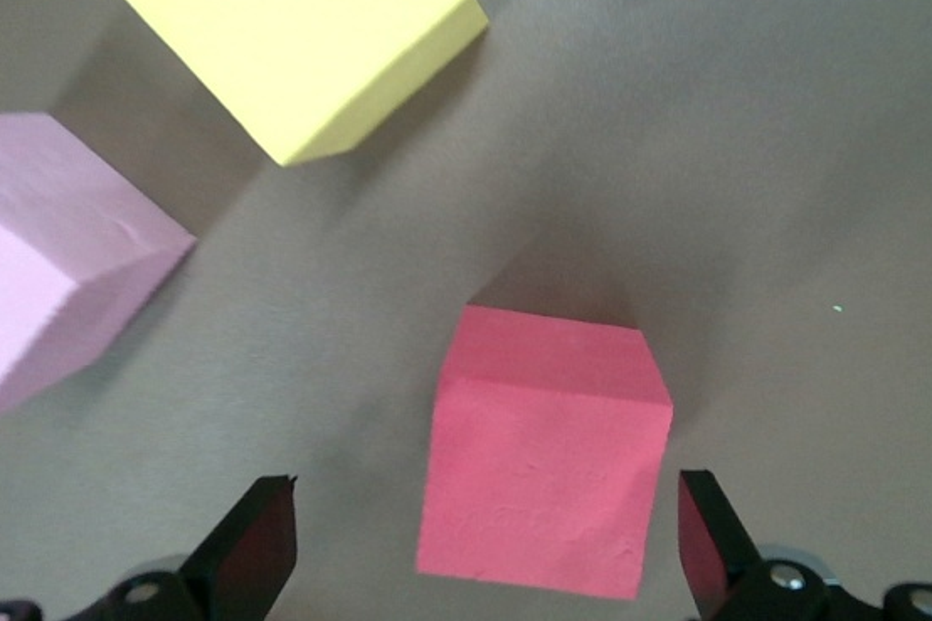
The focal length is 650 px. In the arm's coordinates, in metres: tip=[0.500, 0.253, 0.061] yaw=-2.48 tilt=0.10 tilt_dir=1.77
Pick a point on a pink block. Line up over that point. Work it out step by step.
Pink block: pixel (83, 248)
Where the gripper would land: (487, 483)
Offset right in the picture ~ -0.112 m
Offset up in the picture ~ 0.056 m
Picture right, in the arm's axes = (cos(yaw), sin(yaw)) = (cos(-2.48), sin(-2.48)) = (-0.789, -0.614)
Picture up, in the arm's axes = (-sin(yaw), cos(yaw)) = (0.614, -0.789)
Move = offset right * picture right + offset up * picture up = -0.112 * (-0.789, -0.614) + 0.056 * (0.614, -0.789) = (0.123, 0.025) m
Goal = tip + move = (0.500, 0.253) + (0.123, 0.025) = (0.623, 0.278) m
Length of the move = sqrt(0.123**2 + 0.025**2) = 0.126 m
Lined up already (within 0.02 m)? 0.126 >= 0.02, so no
